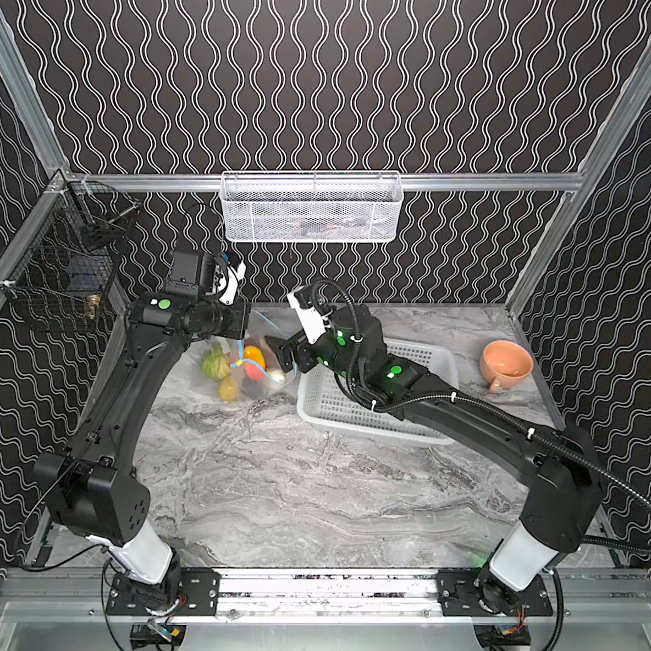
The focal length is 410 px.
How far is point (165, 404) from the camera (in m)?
1.02
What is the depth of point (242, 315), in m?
0.69
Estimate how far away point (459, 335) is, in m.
1.17
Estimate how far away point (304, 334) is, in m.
0.68
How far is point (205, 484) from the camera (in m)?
0.89
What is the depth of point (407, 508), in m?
0.86
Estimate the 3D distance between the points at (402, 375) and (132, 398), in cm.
36.3
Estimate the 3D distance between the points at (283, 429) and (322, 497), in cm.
18.1
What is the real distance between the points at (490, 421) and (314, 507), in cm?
47.6
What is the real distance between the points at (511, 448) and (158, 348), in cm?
43.9
